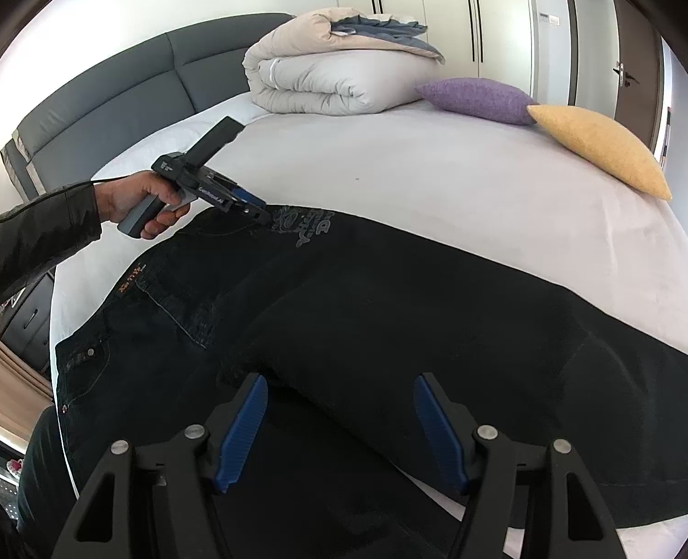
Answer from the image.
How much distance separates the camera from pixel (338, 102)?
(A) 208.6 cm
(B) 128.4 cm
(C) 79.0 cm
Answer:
(C) 79.0 cm
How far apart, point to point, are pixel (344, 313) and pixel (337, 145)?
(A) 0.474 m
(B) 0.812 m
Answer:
(A) 0.474 m
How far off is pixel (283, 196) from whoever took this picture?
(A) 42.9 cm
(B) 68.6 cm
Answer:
(A) 42.9 cm
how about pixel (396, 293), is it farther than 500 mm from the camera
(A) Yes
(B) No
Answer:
(B) No
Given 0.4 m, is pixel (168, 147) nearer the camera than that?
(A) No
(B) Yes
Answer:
(A) No
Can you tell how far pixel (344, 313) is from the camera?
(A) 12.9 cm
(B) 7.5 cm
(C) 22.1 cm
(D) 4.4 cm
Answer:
(C) 22.1 cm
